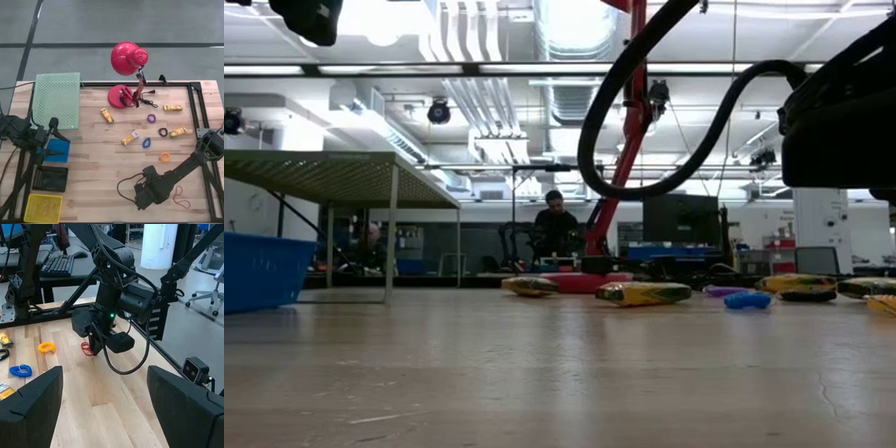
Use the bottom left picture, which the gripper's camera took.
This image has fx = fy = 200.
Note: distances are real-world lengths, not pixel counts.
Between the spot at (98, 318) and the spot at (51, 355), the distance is seven inches.
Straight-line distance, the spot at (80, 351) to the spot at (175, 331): seventy-eight inches.
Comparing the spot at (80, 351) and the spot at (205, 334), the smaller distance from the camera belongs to the spot at (80, 351).
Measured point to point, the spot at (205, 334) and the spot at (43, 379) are ninety-seven inches apart.
